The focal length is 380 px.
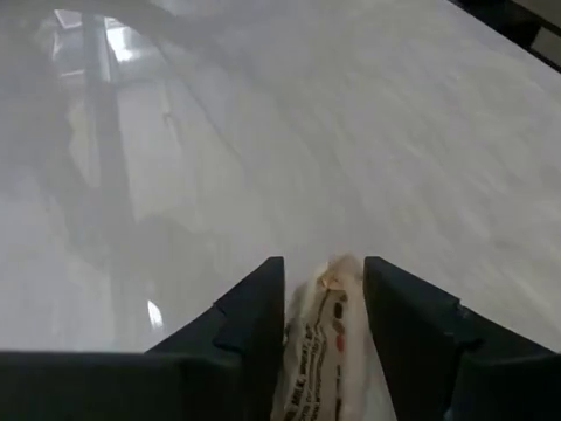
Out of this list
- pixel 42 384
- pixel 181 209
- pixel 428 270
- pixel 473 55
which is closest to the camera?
pixel 42 384

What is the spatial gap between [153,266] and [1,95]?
0.480 feet

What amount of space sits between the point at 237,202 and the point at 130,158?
0.181ft

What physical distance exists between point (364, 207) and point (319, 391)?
0.221 feet

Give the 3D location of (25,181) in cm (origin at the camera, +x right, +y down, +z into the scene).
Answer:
(-10.6, -1.2, 15.9)

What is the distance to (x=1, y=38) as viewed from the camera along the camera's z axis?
0.240 metres

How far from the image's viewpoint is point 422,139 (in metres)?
0.160

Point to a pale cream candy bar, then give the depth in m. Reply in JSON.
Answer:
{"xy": [320, 339], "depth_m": 0.104}

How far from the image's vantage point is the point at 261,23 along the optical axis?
230 millimetres

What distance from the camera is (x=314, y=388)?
9.7 cm

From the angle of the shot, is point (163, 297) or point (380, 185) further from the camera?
point (380, 185)

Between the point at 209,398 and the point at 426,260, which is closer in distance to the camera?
the point at 209,398

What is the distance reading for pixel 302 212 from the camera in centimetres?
14.0

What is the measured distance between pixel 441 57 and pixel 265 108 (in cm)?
9.9

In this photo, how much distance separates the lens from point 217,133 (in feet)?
0.559

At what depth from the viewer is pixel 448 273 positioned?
0.120 metres

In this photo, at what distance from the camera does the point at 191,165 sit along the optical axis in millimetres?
159

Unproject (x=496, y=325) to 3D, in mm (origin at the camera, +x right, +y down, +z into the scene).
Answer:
(38, 20, 65)
